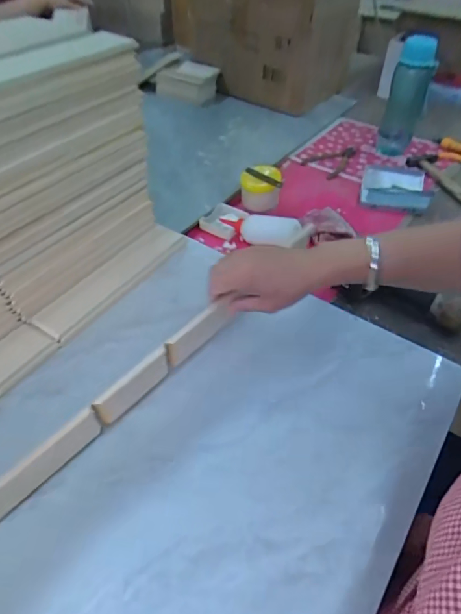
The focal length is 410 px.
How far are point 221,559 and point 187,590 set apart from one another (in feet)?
0.131

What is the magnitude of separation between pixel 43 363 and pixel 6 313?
84 millimetres

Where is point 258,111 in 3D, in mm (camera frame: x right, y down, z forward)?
(75, -535, 1135)

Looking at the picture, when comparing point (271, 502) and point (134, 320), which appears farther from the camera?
point (134, 320)

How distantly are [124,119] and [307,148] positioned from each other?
577 millimetres

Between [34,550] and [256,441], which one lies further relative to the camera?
[256,441]

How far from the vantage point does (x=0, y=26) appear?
1.766ft

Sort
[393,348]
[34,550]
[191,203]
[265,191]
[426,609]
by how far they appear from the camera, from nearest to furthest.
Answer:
1. [426,609]
2. [34,550]
3. [393,348]
4. [265,191]
5. [191,203]

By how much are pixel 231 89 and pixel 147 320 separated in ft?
3.317

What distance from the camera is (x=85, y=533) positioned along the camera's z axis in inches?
15.96

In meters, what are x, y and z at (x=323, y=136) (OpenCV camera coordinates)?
(0.238, -0.438, 1.066)

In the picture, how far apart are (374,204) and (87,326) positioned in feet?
1.973

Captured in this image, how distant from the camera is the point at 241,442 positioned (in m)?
0.480

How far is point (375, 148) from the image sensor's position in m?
1.003

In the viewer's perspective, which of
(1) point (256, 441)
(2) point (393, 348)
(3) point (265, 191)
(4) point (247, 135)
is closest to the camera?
(1) point (256, 441)

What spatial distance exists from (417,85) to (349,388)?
0.726 meters

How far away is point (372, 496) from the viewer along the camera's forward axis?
44.1cm

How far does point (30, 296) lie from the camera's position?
573 mm

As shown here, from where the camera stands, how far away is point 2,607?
1.215ft

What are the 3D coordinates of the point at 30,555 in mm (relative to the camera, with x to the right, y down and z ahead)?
(-190, 236, 394)

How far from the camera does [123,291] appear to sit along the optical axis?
2.060 feet

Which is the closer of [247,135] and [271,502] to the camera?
[271,502]

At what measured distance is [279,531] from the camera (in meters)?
0.416
